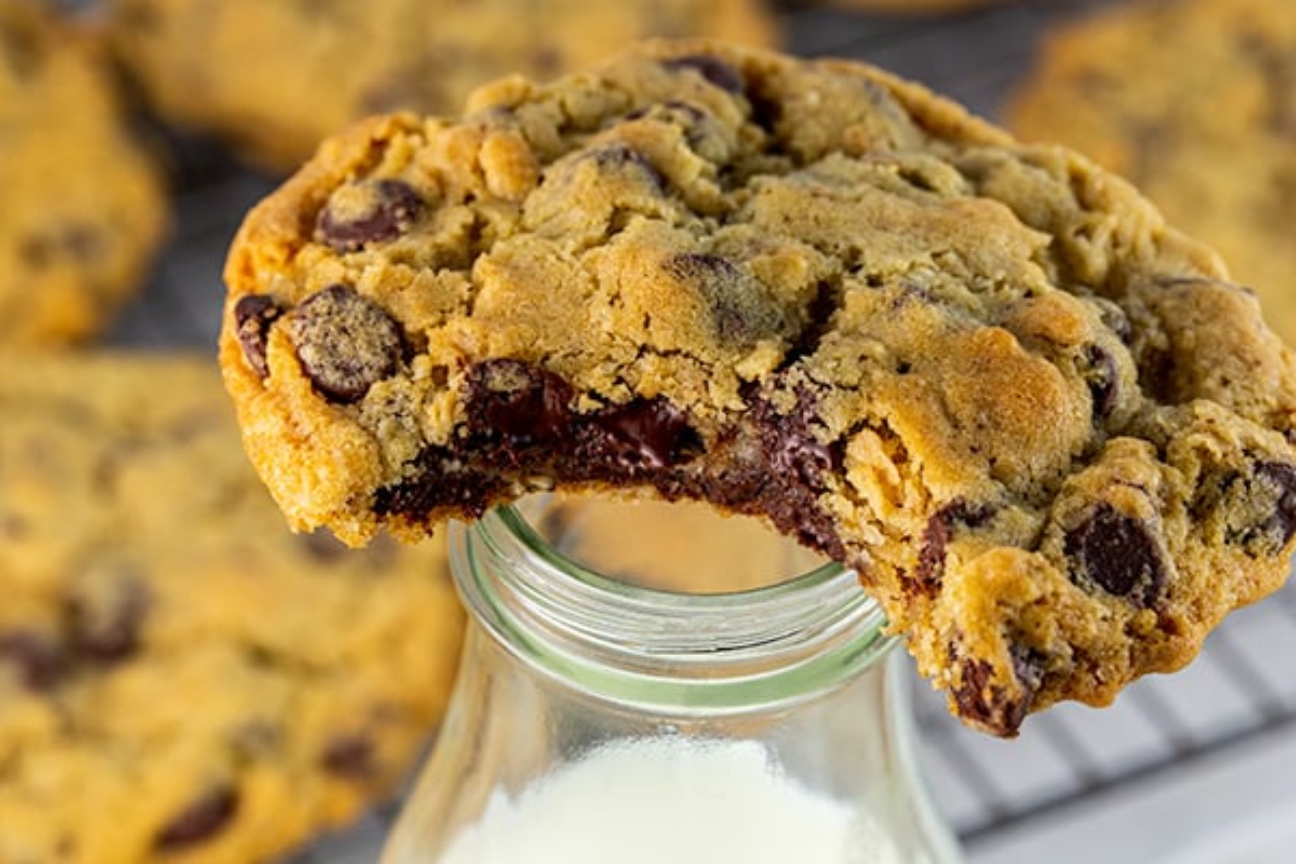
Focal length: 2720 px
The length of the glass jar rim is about 2 inches.
